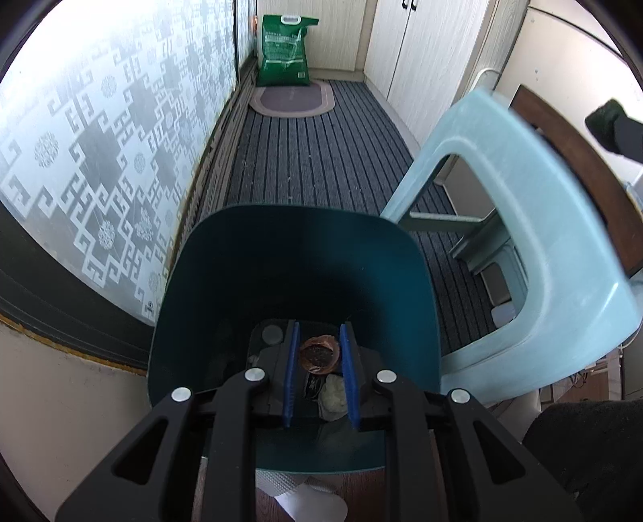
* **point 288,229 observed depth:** 25.1 cm.
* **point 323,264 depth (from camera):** 30.7 cm.
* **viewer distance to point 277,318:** 44.6 cm.
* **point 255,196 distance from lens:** 60.6 cm.
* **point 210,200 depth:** 49.4 cm.
